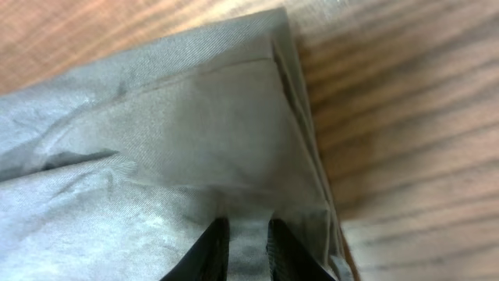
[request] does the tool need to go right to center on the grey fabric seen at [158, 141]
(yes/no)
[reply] no
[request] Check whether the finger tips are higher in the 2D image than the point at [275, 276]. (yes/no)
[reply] Yes.
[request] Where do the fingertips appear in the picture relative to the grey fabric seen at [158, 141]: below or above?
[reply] In the picture, the fingertips are below the grey fabric seen at [158, 141].
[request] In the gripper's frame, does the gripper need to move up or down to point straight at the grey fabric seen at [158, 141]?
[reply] It's up in the gripper's frame.
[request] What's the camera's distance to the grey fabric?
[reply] It's roughly 9.4 cm from the lens.
